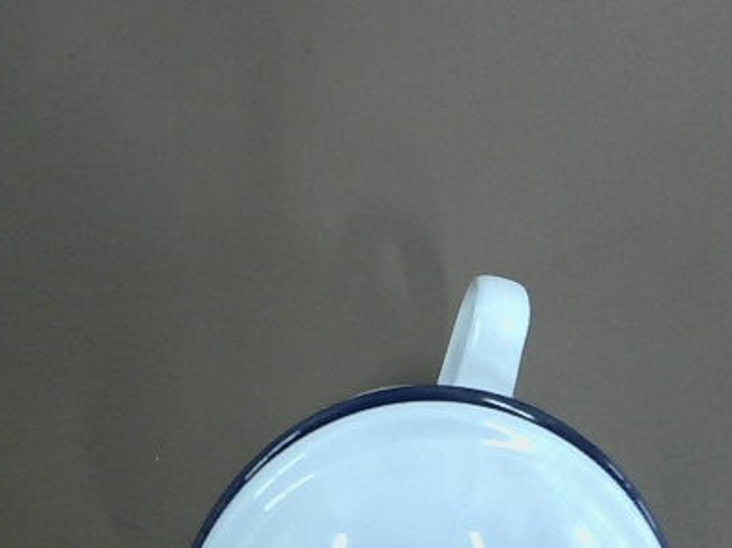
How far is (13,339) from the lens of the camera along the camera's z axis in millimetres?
287

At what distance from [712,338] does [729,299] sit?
1.4cm

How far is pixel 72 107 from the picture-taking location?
29.1 cm

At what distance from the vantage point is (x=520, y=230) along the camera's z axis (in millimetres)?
287

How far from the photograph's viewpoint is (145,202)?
0.949 ft

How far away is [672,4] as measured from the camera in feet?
0.951

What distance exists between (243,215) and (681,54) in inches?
6.33

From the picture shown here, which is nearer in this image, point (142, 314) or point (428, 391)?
point (428, 391)

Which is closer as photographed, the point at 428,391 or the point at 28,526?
the point at 428,391

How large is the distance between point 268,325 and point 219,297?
19mm

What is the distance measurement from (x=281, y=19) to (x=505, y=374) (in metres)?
0.149

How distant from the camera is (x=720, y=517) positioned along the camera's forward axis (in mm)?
282

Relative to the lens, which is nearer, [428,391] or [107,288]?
[428,391]

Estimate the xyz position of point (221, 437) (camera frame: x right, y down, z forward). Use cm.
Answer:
(-4.8, 5.4, 28.5)

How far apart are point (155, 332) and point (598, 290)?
150 mm

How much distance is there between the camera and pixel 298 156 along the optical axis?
0.289 meters

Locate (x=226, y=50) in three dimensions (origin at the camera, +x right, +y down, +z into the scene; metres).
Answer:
(-0.048, -0.077, 0.292)

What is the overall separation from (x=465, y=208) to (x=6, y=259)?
15.5 cm

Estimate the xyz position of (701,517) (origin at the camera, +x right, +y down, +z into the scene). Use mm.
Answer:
(111, 81, 282)

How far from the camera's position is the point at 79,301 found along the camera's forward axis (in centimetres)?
28.8

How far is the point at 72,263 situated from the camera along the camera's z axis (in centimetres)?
28.8
